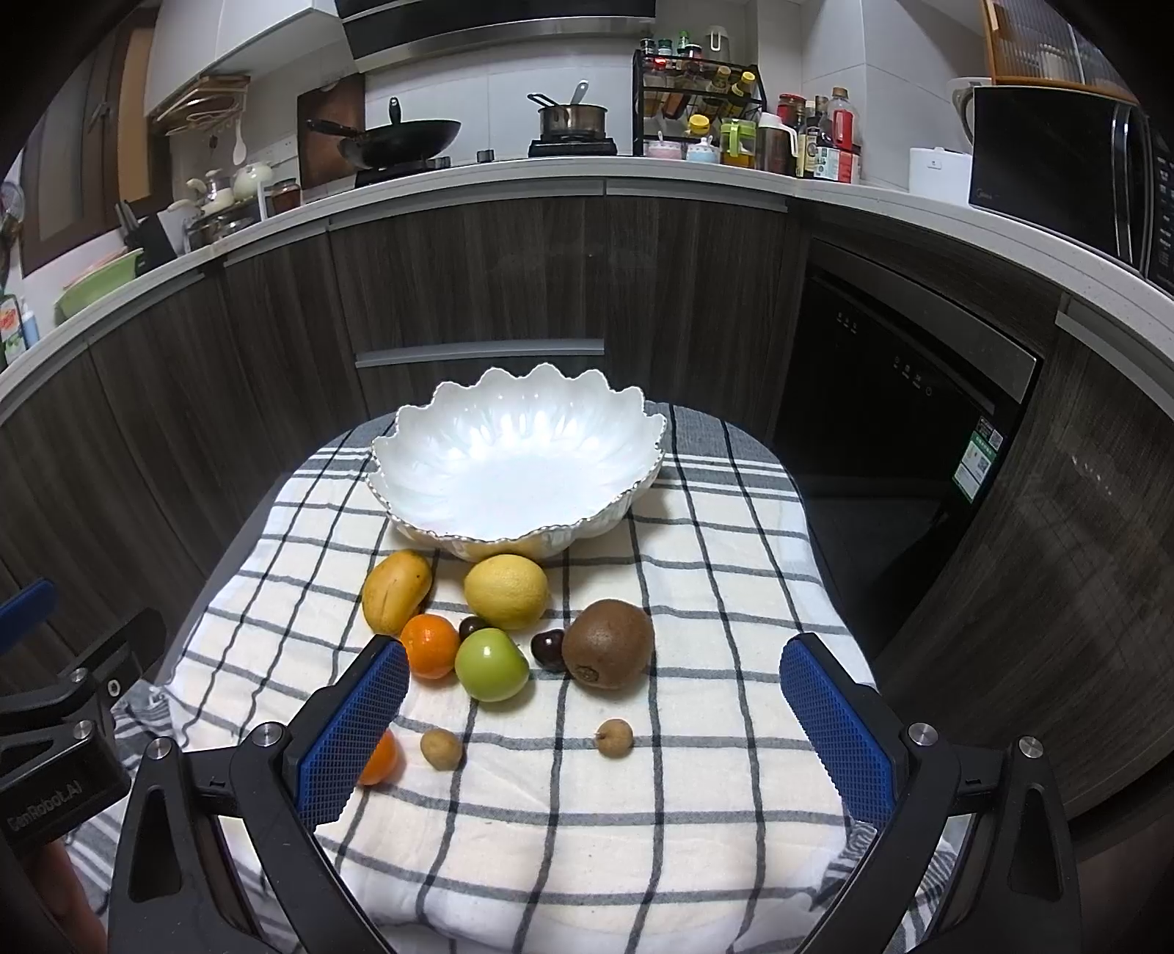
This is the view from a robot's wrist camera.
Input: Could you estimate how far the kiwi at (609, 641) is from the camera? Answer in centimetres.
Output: 26.8 cm.
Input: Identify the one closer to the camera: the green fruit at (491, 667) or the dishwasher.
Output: The green fruit.
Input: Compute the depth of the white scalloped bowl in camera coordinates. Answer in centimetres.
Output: 47.3 cm.
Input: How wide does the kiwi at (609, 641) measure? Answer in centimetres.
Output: 5.4 cm.
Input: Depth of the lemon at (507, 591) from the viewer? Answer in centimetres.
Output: 30.0 cm.
